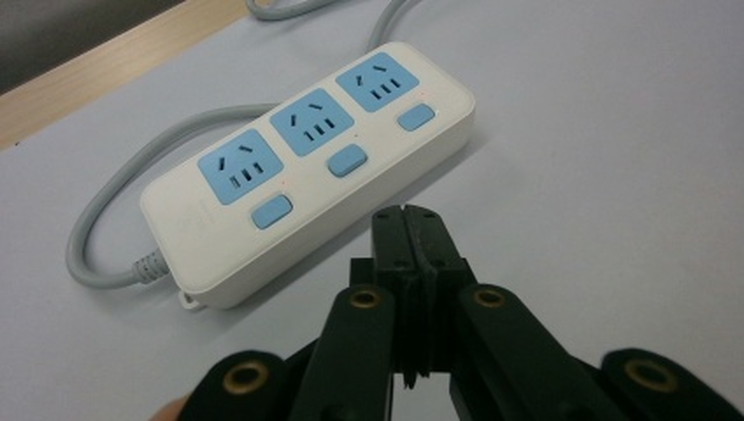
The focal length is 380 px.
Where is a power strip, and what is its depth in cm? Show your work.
Position in the image: (257, 200)
Endpoints: (168, 259), (453, 80)
Span in the image = √((453 − 168)² + (259 − 80)²) = 337 px
Actual span ≈ 16.3 cm
Depth = focal length × actual span ÷ span in the image = 380 × 16.3 ÷ 337 = 18.4 cm
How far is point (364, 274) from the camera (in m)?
0.09
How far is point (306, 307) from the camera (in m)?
0.18
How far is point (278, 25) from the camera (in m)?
0.28
